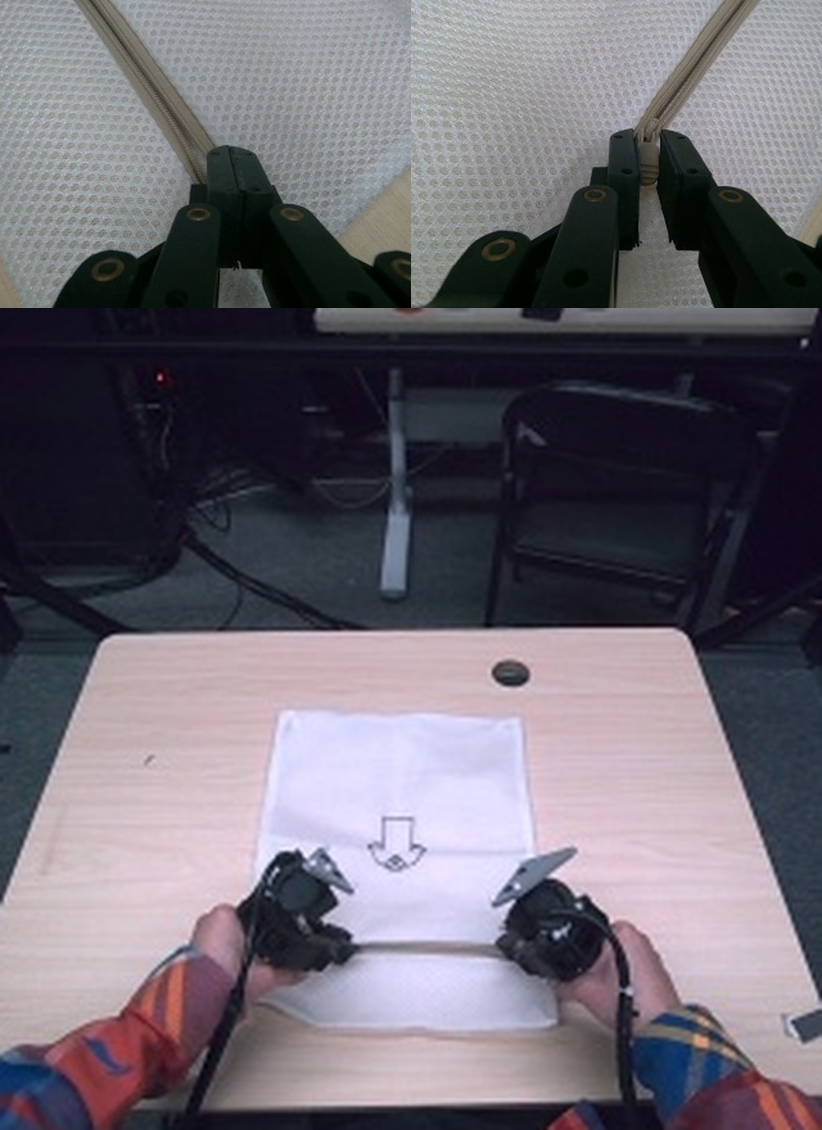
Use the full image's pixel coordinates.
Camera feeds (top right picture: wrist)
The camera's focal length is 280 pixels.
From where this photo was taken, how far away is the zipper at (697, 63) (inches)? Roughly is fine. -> 5
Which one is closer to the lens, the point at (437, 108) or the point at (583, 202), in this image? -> point at (583, 202)
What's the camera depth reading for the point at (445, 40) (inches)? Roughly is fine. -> 5
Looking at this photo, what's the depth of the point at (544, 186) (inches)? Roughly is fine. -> 5
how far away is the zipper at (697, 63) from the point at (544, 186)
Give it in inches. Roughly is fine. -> 4
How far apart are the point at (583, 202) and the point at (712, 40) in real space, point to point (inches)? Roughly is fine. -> 4
